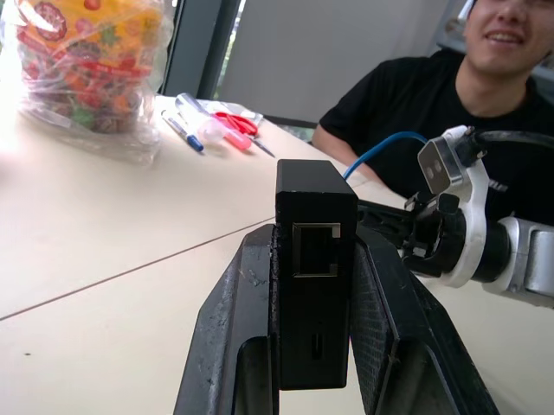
Q: Of pixel (399, 110) and pixel (168, 30), is the latter farther from the camera? Write 1 for yes and 0 for no.
A: 0
Q: Of pixel (148, 102) and pixel (79, 21), is the latter farther from the camera? Write 1 for yes and 0 for no.
A: 0
Q: Of pixel (70, 304) and pixel (111, 106), is the latter farther from the camera? Write 1 for yes and 0 for no.
A: 1
Q: distance from camera to pixel (418, 233)?
A: Depth: 24.8 cm.
